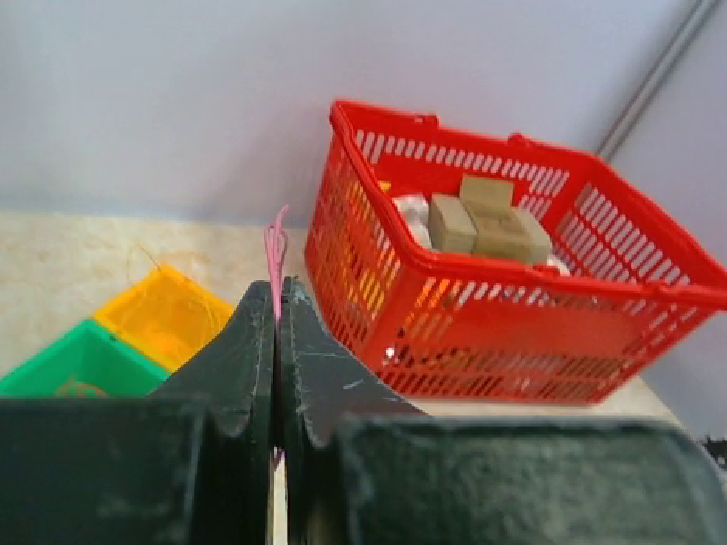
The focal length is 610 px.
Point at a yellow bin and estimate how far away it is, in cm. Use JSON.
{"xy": [166, 316], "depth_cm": 68.8}
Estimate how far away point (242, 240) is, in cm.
88.9
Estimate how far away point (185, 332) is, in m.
0.685
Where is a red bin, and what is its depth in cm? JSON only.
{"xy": [442, 324], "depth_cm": 62.6}
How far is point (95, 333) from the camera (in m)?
0.570
